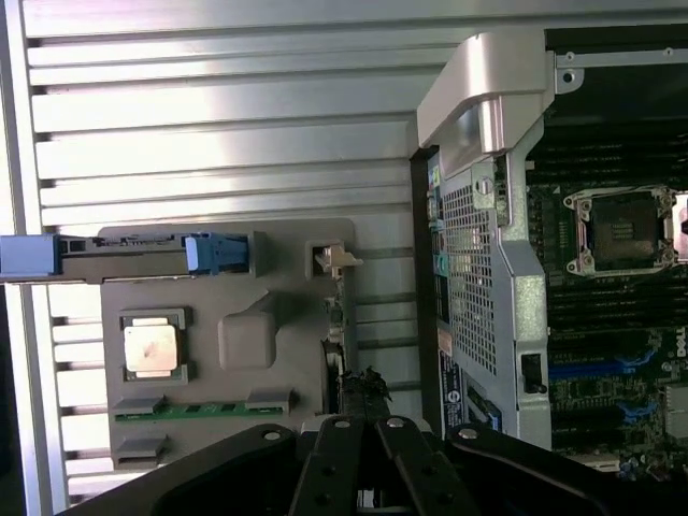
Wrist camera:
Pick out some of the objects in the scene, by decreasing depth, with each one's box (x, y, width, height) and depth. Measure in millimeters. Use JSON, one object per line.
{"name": "CPU processor", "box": [563, 186, 114, 91], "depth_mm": 356}
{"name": "green computer motherboard", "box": [527, 123, 161, 363], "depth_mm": 355}
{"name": "green RAM module", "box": [115, 402, 168, 20], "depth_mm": 347}
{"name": "CPU processor", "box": [119, 309, 72, 76], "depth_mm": 344}
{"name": "silver computer case", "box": [417, 30, 138, 418], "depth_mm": 210}

